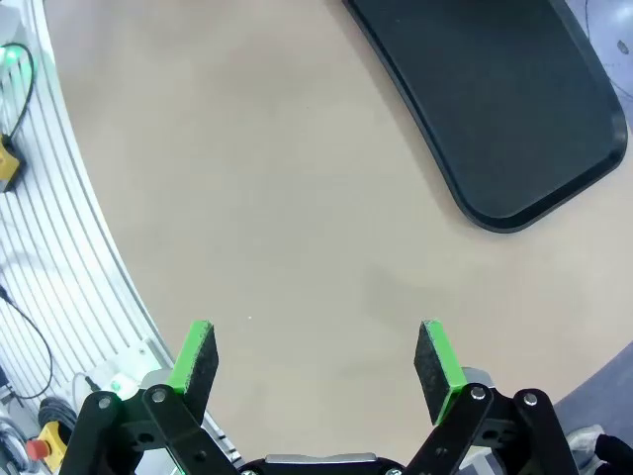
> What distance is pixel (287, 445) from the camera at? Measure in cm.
35.2
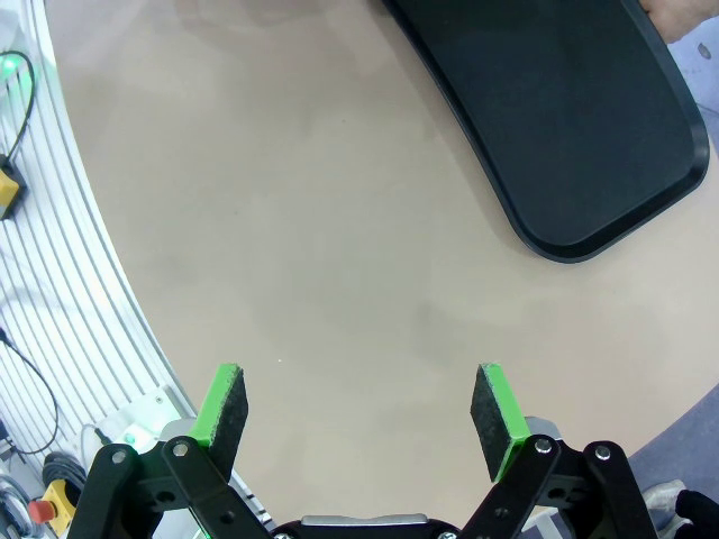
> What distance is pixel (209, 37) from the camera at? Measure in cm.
30.9
